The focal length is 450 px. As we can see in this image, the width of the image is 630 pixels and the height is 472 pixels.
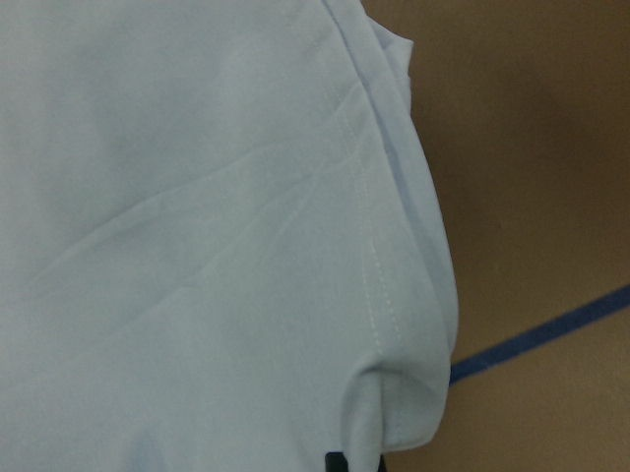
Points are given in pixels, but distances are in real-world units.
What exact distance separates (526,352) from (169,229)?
0.198 m

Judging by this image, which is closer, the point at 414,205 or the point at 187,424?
the point at 414,205

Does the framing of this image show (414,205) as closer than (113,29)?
Yes

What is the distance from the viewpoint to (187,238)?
0.252 meters

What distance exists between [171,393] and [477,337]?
0.540 feet

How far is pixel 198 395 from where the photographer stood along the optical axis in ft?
0.797

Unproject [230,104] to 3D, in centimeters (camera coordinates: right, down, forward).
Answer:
(-4.5, -6.9, 24.1)

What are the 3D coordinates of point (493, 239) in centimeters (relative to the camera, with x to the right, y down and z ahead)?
(8.8, 0.2, 22.7)

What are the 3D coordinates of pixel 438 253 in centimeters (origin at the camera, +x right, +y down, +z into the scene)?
(5.4, 0.8, 20.0)

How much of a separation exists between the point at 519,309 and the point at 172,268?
0.605 feet

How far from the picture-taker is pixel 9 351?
10.67 inches

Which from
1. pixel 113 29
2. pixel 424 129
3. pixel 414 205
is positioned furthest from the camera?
pixel 113 29

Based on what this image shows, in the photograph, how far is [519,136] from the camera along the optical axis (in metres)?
0.222

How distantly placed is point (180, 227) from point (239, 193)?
0.040m

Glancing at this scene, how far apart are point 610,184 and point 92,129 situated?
272 mm

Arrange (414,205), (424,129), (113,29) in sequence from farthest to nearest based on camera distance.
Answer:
(113,29) > (424,129) > (414,205)

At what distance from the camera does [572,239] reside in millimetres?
221

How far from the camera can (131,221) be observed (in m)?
0.257

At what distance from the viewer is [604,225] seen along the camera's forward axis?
0.218 m

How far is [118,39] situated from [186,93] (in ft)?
0.165

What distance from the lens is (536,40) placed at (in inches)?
8.58

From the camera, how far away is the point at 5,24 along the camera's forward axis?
0.864 ft
